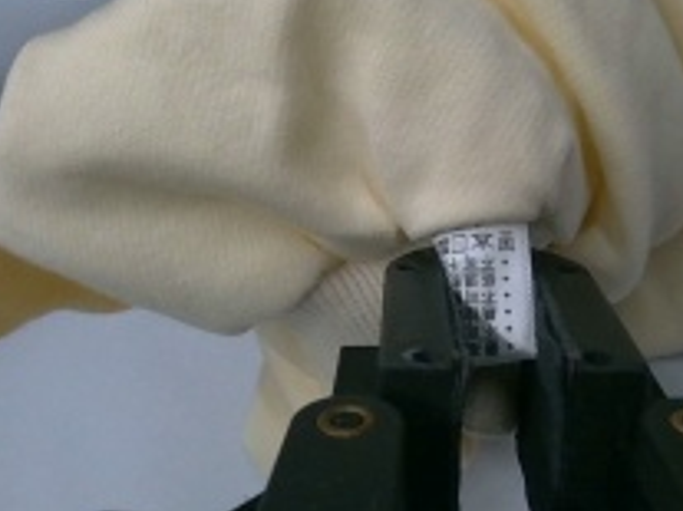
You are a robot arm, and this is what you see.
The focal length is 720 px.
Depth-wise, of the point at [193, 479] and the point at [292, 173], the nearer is the point at [292, 173].
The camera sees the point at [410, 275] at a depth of 0.09 metres.
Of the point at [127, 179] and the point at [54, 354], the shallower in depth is the point at [127, 179].
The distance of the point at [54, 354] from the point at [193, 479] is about 0.07 metres.
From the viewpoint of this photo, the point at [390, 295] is 0.09 metres away.
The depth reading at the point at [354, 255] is 0.10 metres.
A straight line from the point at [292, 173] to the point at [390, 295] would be 0.02 metres long.
